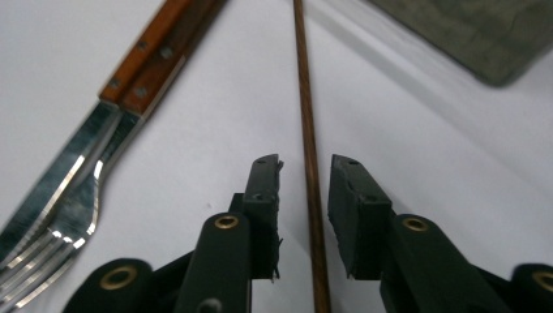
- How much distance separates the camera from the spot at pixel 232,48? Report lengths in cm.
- About 16.3 cm from the camera.
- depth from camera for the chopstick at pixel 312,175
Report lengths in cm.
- I'd estimate 12.9 cm.
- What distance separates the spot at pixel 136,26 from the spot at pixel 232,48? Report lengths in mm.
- That's roughly 67 mm.
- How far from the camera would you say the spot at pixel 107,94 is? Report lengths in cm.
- About 14.6 cm from the camera.
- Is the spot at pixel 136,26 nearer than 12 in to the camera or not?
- Yes.
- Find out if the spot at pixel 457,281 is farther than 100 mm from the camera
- No.
